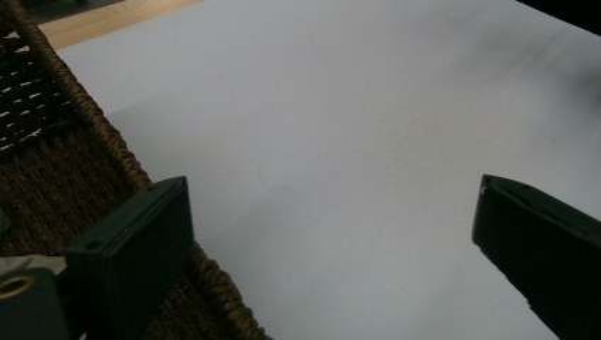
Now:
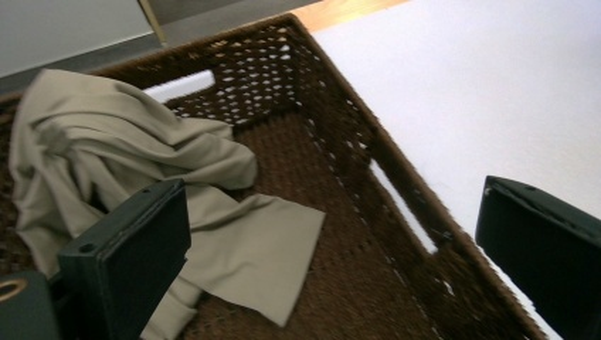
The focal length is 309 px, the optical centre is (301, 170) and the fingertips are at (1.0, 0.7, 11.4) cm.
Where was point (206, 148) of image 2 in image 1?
out of view
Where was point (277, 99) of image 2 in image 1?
[42, 114]
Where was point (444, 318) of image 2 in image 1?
out of view
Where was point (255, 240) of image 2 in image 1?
out of view
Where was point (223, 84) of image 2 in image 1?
out of view
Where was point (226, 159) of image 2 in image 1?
out of view
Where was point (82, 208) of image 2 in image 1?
out of view
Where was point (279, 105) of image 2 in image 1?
[58, 121]
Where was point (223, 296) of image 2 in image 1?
out of view
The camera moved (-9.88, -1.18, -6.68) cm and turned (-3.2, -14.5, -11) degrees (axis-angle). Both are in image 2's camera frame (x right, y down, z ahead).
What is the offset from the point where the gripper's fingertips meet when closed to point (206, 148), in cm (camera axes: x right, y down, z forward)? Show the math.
Match in image 1: out of view, so can't triangulate
Depth by eye ≈ 26.3 cm
Right of the camera = (x - centre x) × depth / focal length = (206 - 301) × 26.3 / 309 = -8.1 cm
Down from the camera = (y - centre y) × depth / focal length = (148 - 170) × 26.3 / 309 = -1.9 cm
Offset = (right, down, depth) - fingertips = (-8.1, -1.9, 26.3) - (1.0, 0.7, 11.4) = (-9.1, -2.6, 14.9) cm
If I closed now, would that point be between the fingertips? no
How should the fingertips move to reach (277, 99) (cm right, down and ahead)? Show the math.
Match in image 1: (42, 114)
Lens distortion: small
With the camera's turn undone = (42, 114) rotated by (3.2, 14.5, 11) degrees = (165, 70)
Disparity in x = 165 - 277 = -112 px
Pixels from centre = 165 - 301 = -136 px
Depth = (focal length × move right - pixels from centre × move ahead) / disparity = (309 × (-9.88) - (-136) × (-6.68)) / (-112) = (-3052.92 - 908.48) / (-112) = -3961.4 / (-112) = 35.4 cm
Right of the camera = (x - centre x) × depth / focal length = (277 - 301) × 35.4 / 309 = -2.7 cm
Down from the camera = (y - centre y) × depth / focal length = (99 - 170) × 35.4 / 309 = -8.1 cm
Offset = (right, down, depth) - fingertips = (-2.7, -8.1, 35.4) - (1.0, 0.7, 11.4) = (-3.7, -8.8, 24.0) cm
If I closed now, would that point be between the fingertips? no
